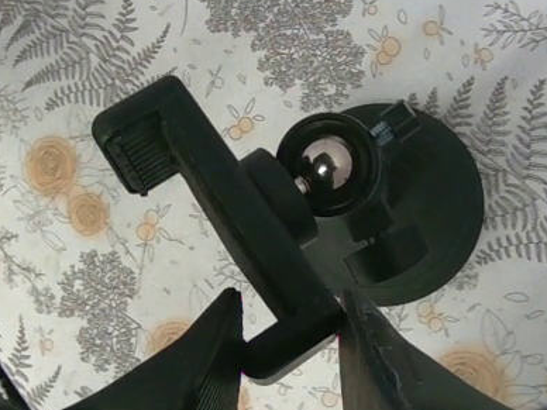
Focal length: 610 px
Depth reading at the surface at [401, 20] in cm? 34.8 centimeters
Quick one: depth of the surface at [30, 402] in cm? 40.5 centimeters
Estimate how far from the lens the surface at [231, 21] is. (in cm) 37.5 centimeters
Find the distance between the surface at [72, 359] and the surface at [86, 0]. (in cm) 23.3 centimeters
How far is the surface at [231, 21] located from the surface at [114, 16] in cm? 7.9 centimeters
How far off is the surface at [30, 402] from the surface at [99, 59] in cm? 22.9 centimeters
Could you estimate how far the surface at [72, 359] is from the camera in cm? 39.7 centimeters
